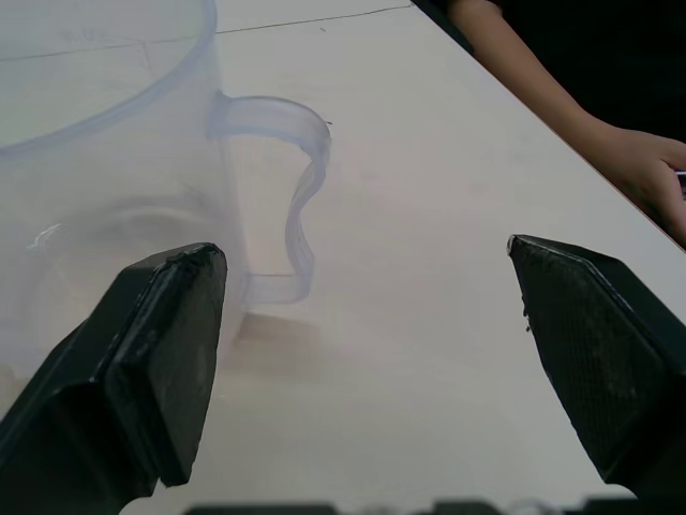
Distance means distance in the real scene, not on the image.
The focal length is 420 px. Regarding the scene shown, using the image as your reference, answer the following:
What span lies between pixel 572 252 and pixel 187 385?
73 mm

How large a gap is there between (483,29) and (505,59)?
59mm

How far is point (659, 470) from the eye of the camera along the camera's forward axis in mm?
60

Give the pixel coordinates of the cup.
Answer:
(119, 161)

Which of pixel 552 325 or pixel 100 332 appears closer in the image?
pixel 100 332

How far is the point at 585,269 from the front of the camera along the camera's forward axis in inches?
2.83

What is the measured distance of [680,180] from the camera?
0.42 m

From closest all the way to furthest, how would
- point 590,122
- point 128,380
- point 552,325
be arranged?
point 128,380 < point 552,325 < point 590,122

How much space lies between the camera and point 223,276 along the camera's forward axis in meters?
0.10

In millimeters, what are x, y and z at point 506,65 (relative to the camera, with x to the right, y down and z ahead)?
(218, -250, 552)

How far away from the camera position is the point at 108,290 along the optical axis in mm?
67

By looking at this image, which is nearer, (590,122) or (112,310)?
(112,310)

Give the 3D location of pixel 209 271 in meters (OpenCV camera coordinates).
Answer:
(-0.027, 0.004, 0.086)

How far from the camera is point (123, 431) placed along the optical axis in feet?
0.19

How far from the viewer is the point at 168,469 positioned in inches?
2.61

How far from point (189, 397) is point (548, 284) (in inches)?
2.79

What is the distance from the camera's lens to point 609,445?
0.07m

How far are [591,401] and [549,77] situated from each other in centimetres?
56.2
